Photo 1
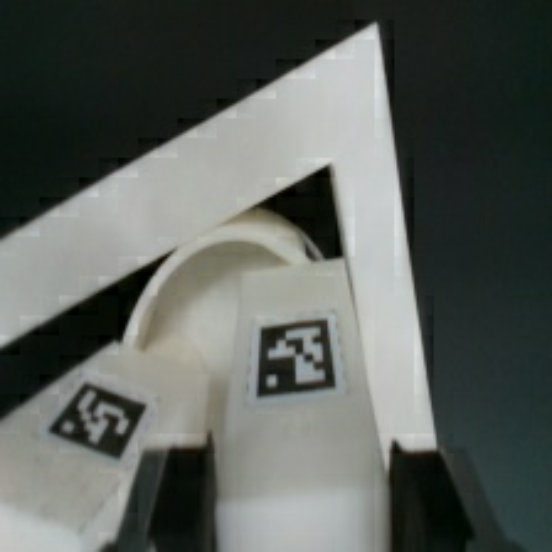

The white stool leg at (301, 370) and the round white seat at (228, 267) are 7.6 cm apart.
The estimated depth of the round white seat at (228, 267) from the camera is 16.3 cm.
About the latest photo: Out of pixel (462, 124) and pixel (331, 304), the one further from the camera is pixel (462, 124).
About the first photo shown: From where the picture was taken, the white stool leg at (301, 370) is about 9.4 cm away.
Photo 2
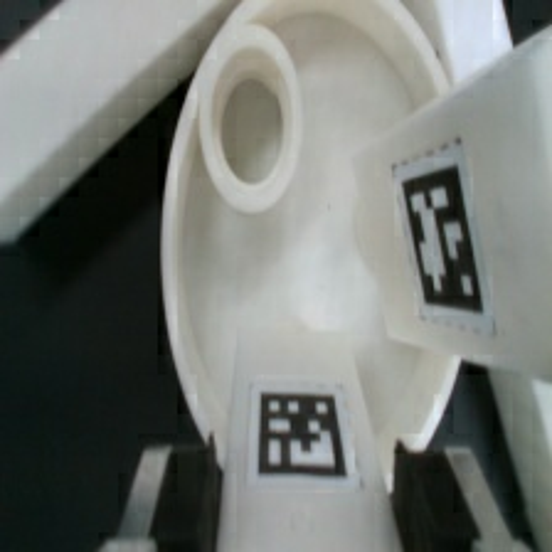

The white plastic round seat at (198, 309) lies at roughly 14.0 cm from the camera.
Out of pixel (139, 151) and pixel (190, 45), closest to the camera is pixel (190, 45).
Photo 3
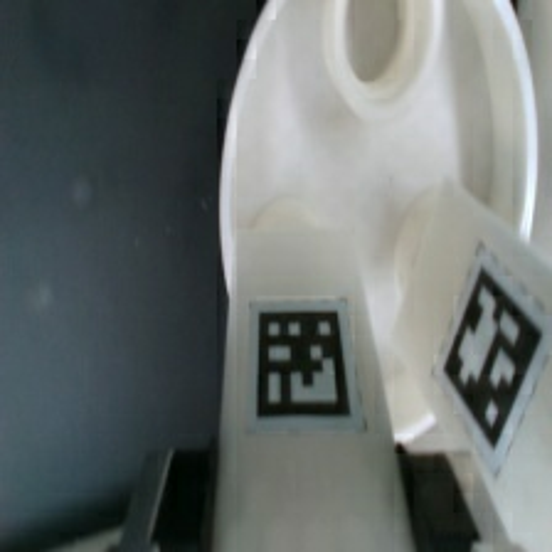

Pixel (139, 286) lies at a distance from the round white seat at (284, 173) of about 6.4 cm.
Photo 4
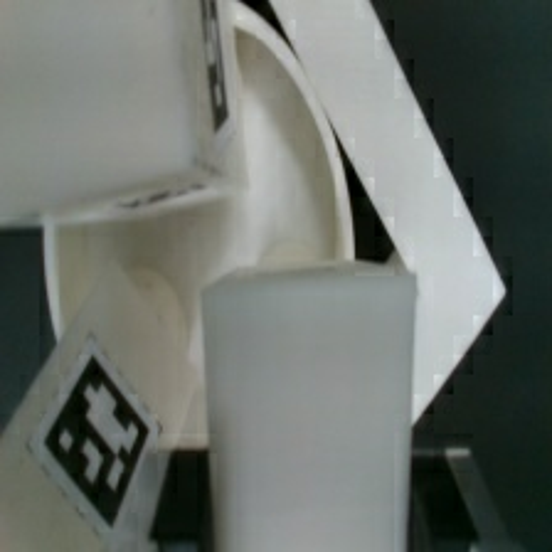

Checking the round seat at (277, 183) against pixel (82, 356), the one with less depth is pixel (82, 356).
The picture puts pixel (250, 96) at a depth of 13.8 cm.
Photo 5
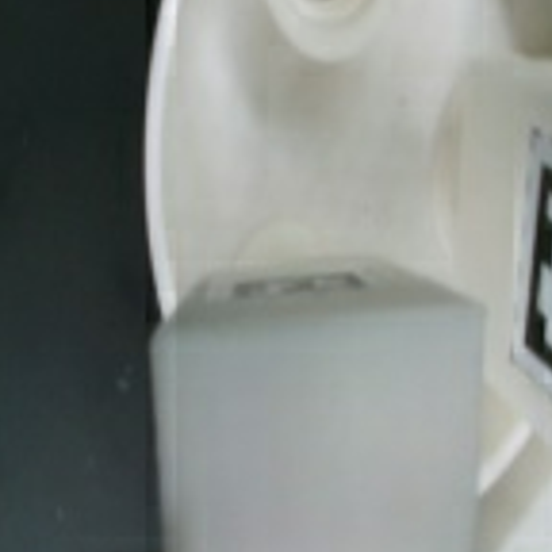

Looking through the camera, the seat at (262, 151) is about 14.4 cm away.
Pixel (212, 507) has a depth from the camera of 7.3 cm.
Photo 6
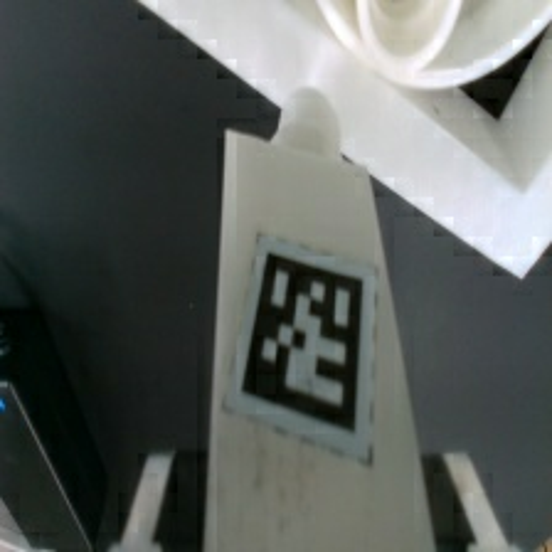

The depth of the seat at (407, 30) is 13.5 cm.
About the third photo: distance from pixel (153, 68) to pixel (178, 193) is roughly 2.7 cm
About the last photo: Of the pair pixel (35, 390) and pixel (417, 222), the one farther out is pixel (35, 390).
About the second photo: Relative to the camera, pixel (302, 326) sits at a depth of 14.5 cm.
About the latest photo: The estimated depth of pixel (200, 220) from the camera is 19.9 cm.
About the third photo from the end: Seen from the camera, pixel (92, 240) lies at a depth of 15.0 cm.
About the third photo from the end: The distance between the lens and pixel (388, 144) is 11.9 cm.
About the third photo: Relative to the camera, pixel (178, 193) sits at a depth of 15.0 cm.
